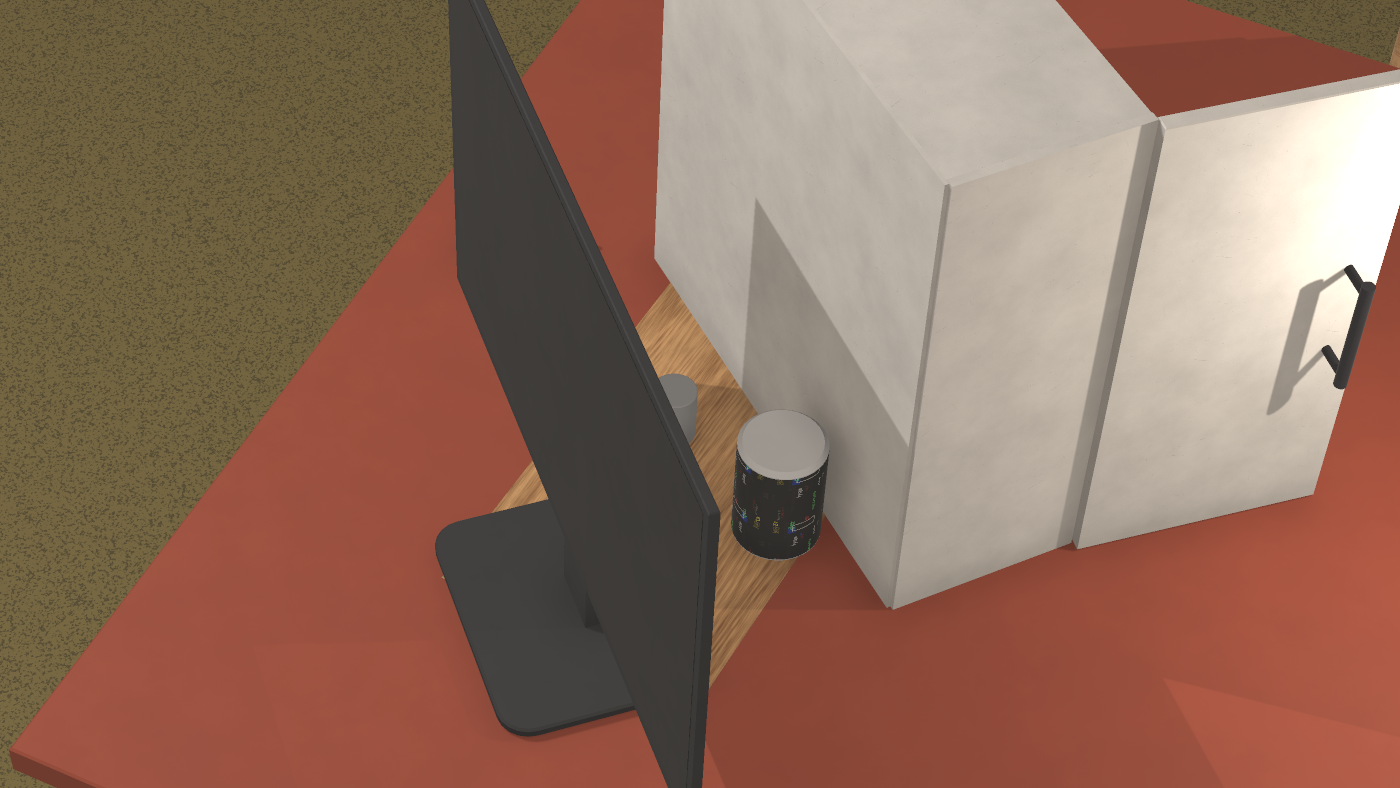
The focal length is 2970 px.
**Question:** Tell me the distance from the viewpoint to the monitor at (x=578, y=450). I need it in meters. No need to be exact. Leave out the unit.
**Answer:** 2.2

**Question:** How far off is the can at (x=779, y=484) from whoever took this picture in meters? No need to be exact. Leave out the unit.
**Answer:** 2.3

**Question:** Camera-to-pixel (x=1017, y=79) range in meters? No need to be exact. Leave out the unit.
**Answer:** 2.1

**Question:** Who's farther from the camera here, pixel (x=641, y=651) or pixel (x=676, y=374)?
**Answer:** pixel (x=676, y=374)

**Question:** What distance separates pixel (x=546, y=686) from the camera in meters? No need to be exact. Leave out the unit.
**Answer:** 2.3

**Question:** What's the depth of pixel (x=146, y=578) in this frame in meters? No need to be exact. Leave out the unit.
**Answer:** 2.4

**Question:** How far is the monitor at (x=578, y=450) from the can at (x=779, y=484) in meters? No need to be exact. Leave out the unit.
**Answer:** 0.2

